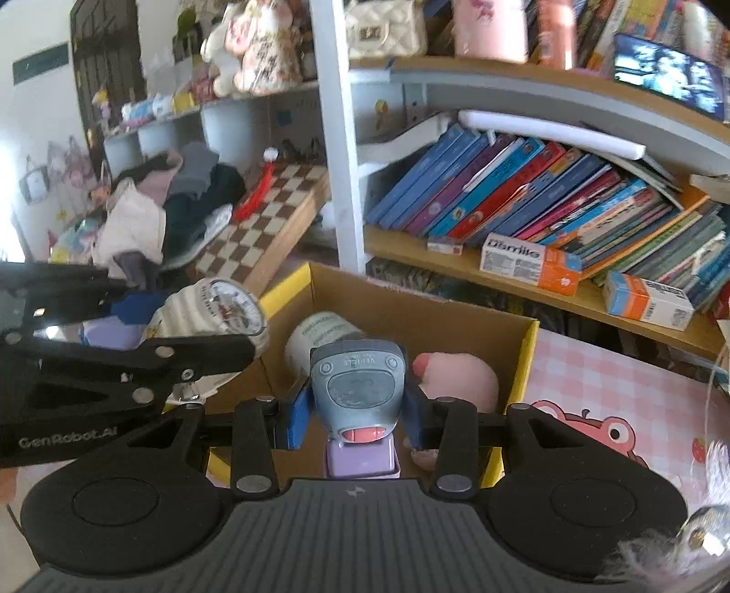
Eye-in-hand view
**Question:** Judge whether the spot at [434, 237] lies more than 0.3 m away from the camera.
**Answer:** Yes.

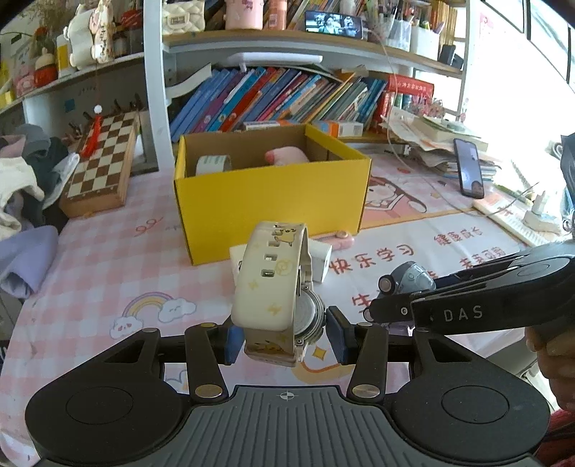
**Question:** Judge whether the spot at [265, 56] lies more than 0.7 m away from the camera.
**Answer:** No.

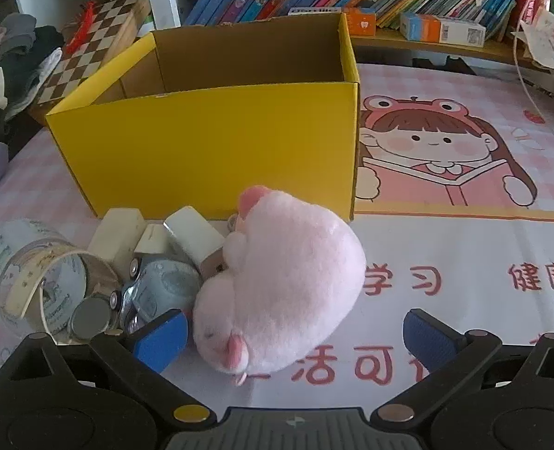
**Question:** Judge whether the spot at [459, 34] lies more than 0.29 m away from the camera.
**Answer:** Yes.

